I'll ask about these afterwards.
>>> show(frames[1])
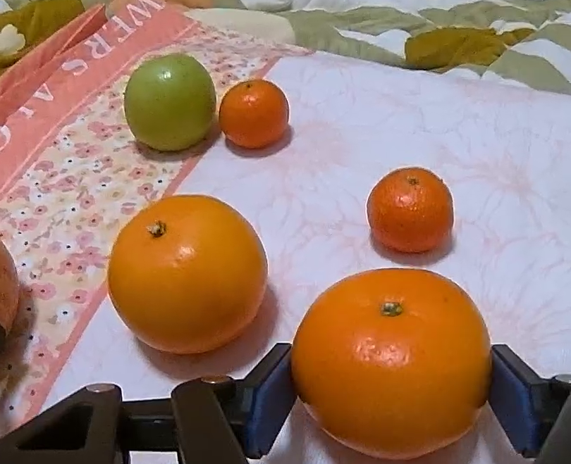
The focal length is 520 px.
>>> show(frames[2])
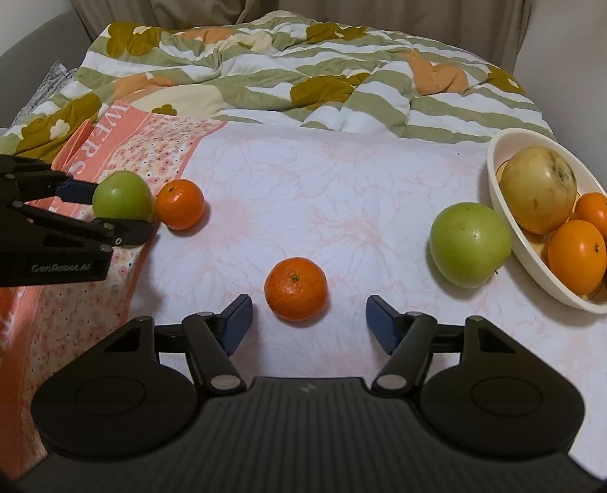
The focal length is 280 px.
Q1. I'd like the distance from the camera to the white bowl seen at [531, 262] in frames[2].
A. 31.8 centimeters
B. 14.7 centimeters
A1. B

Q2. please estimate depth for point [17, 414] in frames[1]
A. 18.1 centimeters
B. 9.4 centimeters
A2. A

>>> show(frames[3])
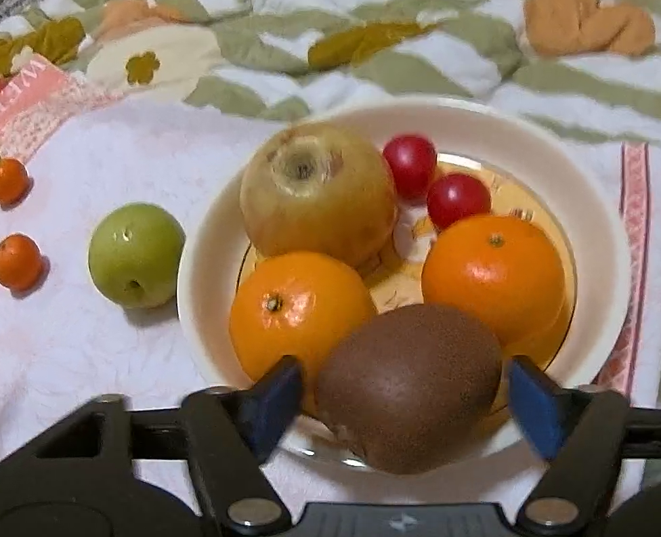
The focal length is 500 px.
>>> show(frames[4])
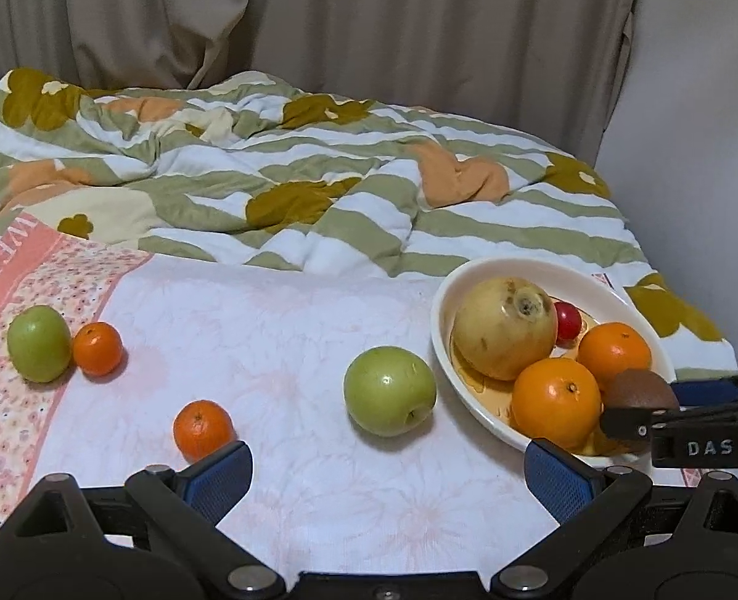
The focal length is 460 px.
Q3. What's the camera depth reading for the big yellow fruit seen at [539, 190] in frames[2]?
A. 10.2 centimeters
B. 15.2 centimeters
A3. B

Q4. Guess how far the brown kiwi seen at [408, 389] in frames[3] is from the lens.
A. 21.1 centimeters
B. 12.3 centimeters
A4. B

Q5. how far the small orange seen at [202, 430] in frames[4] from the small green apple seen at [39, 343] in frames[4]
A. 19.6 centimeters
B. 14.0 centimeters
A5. B

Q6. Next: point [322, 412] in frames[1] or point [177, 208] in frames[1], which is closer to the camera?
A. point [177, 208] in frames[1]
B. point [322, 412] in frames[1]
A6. B

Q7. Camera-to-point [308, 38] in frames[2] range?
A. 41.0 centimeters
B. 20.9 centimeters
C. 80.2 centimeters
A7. C

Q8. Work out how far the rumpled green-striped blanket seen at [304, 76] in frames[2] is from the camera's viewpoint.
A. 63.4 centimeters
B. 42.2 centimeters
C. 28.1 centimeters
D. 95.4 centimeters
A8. A

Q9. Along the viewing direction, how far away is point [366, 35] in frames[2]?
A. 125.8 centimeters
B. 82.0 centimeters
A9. B

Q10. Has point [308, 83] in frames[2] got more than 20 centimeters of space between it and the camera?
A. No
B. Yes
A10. B

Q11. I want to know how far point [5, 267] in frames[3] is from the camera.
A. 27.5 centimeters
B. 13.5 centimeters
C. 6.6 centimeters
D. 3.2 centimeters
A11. A

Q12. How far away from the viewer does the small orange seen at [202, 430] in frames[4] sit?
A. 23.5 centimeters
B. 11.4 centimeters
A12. A

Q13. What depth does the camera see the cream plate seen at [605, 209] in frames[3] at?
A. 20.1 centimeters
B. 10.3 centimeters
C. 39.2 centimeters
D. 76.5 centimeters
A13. A

